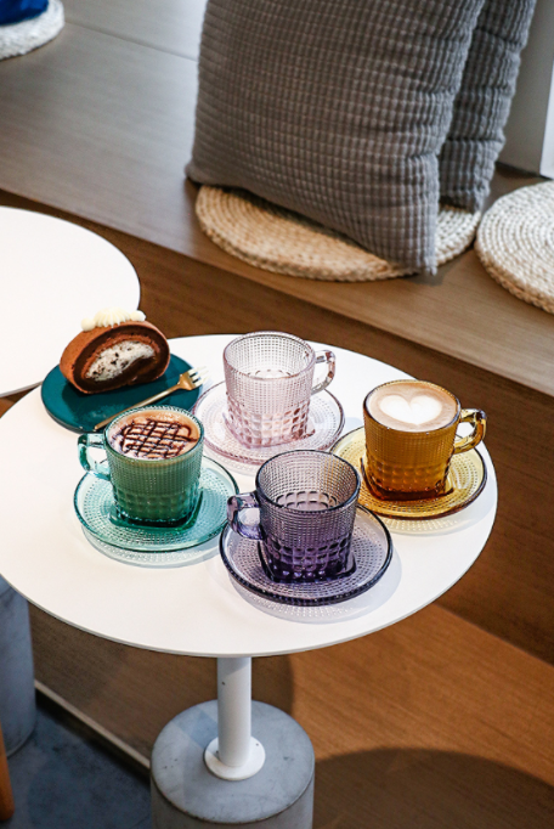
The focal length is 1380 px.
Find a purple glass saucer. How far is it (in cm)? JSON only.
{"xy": [318, 591], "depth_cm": 115.6}
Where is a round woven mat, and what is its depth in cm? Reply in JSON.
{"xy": [310, 238], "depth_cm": 208.2}
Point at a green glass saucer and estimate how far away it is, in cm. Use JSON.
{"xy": [150, 536], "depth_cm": 120.6}
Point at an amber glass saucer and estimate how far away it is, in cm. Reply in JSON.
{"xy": [427, 508], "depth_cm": 124.5}
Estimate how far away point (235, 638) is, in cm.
112.6
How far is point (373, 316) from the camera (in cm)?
190.2
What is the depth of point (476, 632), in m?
1.954
